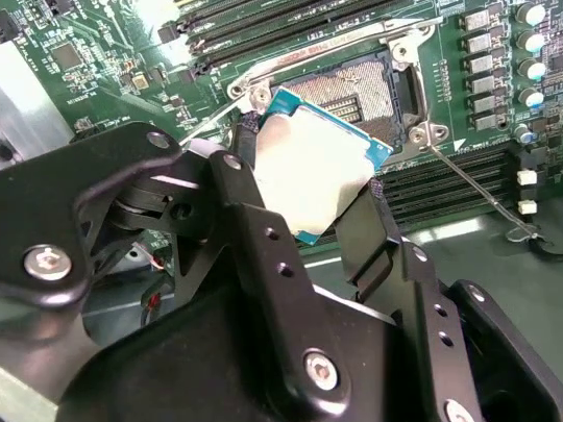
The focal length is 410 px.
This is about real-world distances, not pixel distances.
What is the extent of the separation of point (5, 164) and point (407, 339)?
0.263 metres

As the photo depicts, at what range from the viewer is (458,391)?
0.075m

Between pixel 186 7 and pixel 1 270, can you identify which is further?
pixel 186 7

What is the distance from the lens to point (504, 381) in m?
0.097

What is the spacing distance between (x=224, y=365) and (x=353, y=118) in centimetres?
17.2

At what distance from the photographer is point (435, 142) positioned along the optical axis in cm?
22.1

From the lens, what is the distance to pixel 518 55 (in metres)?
0.193

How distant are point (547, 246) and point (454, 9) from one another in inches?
5.24

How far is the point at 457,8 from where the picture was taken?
0.596ft

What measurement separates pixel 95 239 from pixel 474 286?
0.102 metres

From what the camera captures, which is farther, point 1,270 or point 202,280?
point 202,280

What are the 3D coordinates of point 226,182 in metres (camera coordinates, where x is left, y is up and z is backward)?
(0.013, 0.007, -0.100)

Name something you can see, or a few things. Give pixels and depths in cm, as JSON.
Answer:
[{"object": "cpu", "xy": [312, 166], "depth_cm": 14.3}]

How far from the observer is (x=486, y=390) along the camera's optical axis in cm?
10.0

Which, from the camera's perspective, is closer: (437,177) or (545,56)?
(545,56)

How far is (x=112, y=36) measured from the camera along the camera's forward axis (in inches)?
7.61

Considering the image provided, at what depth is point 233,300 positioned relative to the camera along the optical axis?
0.076 m

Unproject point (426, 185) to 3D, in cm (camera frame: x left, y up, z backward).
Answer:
(-8.3, 1.4, -23.7)
